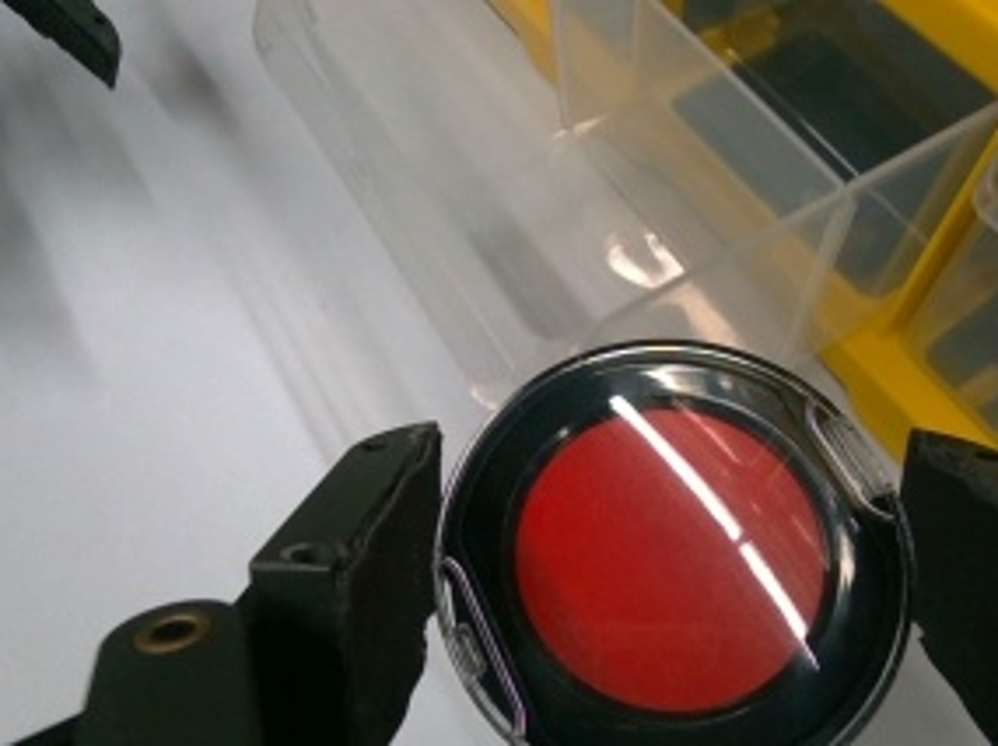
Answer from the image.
need width of the red disc @ (670, 534)
Use cm. Round it. Just the number. -> 3
At what distance from the camera does the red disc @ (670, 534) appear? Use cm. Round it. Just the number. -> 9
